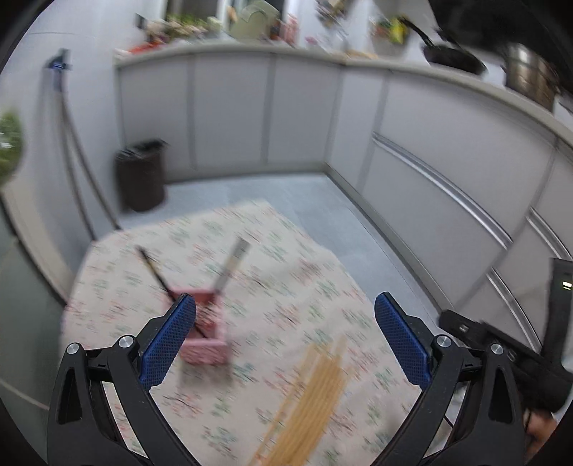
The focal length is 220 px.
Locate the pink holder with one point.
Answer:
(207, 333)

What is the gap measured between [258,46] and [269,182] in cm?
78.4

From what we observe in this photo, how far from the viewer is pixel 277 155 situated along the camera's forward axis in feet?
4.069

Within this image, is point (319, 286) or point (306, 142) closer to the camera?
point (319, 286)

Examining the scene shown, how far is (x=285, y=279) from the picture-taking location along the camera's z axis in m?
0.411

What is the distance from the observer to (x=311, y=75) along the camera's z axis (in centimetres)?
95.6

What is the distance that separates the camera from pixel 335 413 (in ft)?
0.755

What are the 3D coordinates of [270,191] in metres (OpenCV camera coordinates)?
(-0.086, -0.231, 1.188)

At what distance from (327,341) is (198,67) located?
1.180 meters

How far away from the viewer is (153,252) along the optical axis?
0.409 metres

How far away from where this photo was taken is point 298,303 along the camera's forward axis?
1.235 ft

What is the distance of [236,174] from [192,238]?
0.874m

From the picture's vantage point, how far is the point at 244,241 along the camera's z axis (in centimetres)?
47.3

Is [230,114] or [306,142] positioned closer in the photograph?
[230,114]

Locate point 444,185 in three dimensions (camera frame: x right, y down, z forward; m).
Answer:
(0.529, -0.163, 0.591)

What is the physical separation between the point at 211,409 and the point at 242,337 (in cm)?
12.9

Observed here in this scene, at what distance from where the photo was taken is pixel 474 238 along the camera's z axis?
1.629ft

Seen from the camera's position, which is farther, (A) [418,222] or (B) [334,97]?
(B) [334,97]
